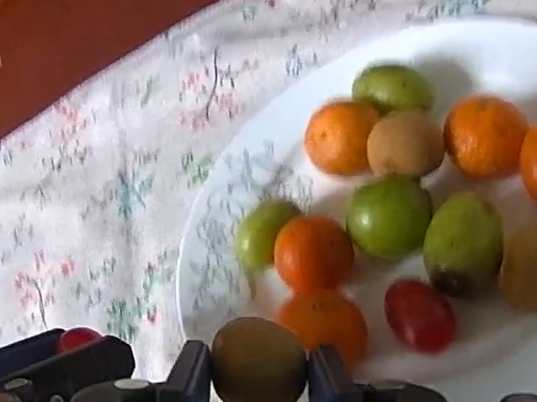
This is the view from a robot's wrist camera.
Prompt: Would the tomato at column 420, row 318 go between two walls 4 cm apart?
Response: Yes

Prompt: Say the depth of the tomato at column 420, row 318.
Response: 19.7 cm

